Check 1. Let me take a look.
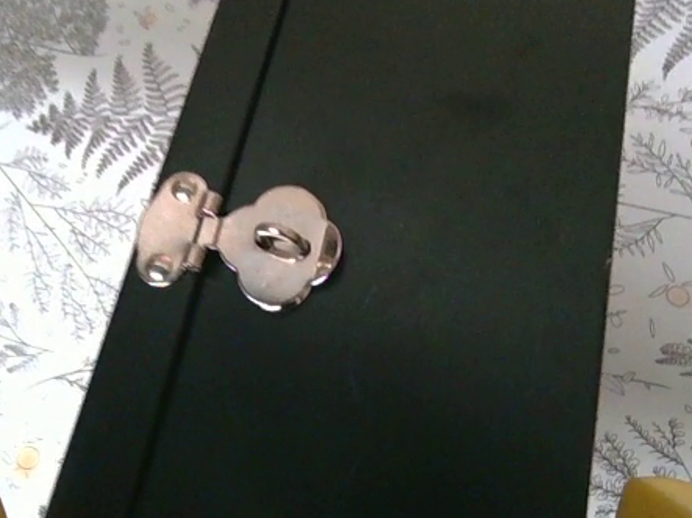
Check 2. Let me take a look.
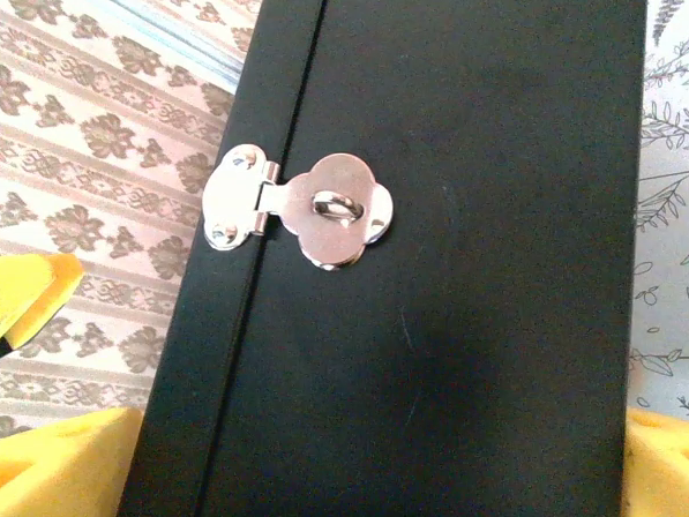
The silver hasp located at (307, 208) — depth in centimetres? It's roughly 8.6 cm from the lens.
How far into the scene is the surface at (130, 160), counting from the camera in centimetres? I'd estimate 66.6 cm.
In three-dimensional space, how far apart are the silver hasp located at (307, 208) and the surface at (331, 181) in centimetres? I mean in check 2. Best guess: 0.7 cm.
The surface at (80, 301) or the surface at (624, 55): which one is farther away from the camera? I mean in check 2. the surface at (80, 301)
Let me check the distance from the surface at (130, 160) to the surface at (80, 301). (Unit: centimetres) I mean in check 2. I'd say 21.4 cm.
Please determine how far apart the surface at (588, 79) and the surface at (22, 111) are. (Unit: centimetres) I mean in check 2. About 70.2 cm, straight-line.
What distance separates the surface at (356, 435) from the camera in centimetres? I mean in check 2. Close to 7.9 cm.
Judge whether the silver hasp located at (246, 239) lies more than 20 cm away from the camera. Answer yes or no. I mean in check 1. no
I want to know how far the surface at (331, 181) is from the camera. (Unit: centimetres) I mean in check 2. It's roughly 8.6 cm from the lens.
